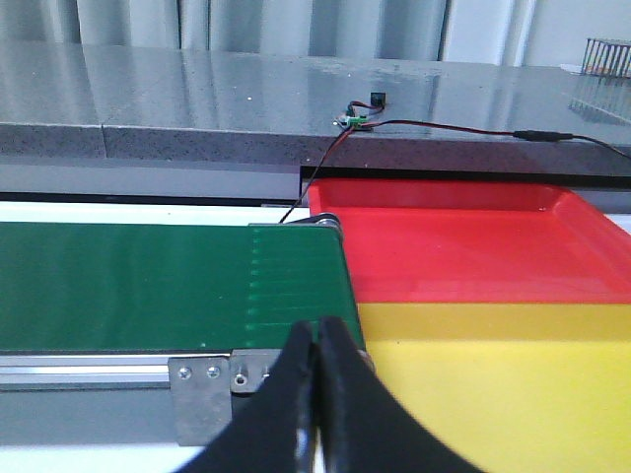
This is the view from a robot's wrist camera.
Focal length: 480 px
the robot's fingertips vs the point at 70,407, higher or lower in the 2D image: higher
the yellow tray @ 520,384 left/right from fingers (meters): right: 0.145
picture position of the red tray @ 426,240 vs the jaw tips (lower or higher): higher
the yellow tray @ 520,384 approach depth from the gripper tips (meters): 0.184
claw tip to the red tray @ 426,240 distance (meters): 0.433
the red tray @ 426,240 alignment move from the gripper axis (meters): right: 0.124 and down: 0.132
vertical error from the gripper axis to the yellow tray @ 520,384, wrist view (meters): down: 0.156
